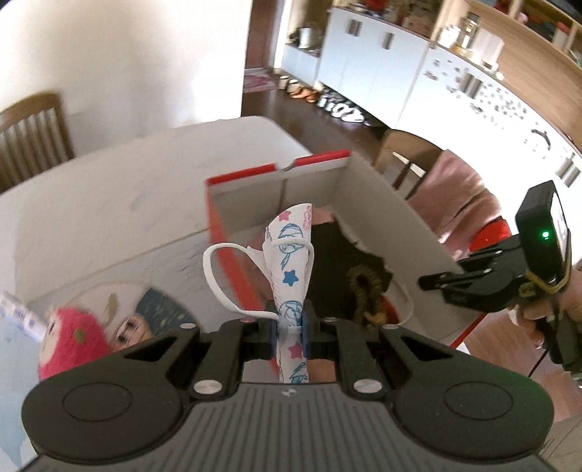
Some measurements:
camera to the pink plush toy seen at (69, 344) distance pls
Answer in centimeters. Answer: 17.0 cm
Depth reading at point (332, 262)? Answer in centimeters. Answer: 29.7 cm
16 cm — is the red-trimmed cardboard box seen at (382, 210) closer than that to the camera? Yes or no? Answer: no
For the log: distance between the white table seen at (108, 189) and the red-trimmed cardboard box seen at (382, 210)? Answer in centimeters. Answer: 43.2 cm
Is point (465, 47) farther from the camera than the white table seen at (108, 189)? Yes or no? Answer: yes
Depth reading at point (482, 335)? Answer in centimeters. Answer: 117.9 cm
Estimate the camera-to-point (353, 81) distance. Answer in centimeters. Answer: 197.3 cm
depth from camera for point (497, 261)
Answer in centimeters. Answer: 21.3 cm
